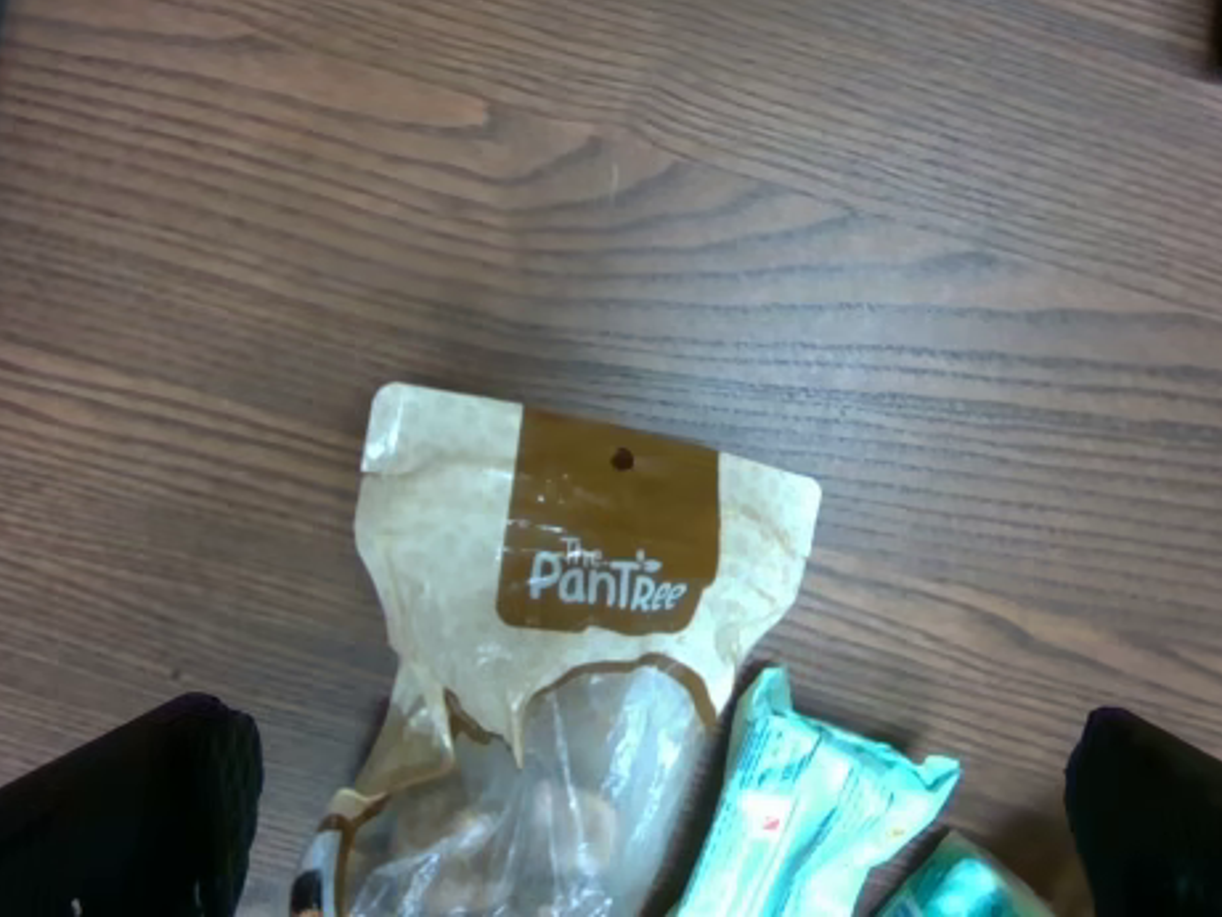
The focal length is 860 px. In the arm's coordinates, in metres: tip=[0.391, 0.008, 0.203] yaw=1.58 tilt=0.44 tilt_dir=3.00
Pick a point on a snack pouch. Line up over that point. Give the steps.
Snack pouch: pixel (584, 547)
Going straight down, the gripper lands at: (611, 547)
Gap right in the image ≈ -0.008 m
Gap up in the image ≈ 0.000 m
Image right, in the arm's axes = (cos(yaw), sin(yaw)) = (cos(1.58), sin(1.58)) = (-0.009, 1.000)
Image up, in the arm's axes = (-sin(yaw), cos(yaw)) = (-1.000, -0.009)
Move = gap right × image right + gap up × image up = -0.008 × (-0.009, 1.000) + 0.000 × (-1.000, -0.009) = (0.000, -0.008) m
Goal = tip + move = (0.391, 0.008) + (0.000, -0.008) = (0.391, 0.000) m
Length of the move = √(0.000² + (-0.008)²) = 0.008 m
Lined up before the move (within 0.02 m)? 0.008 < 0.02, so yes
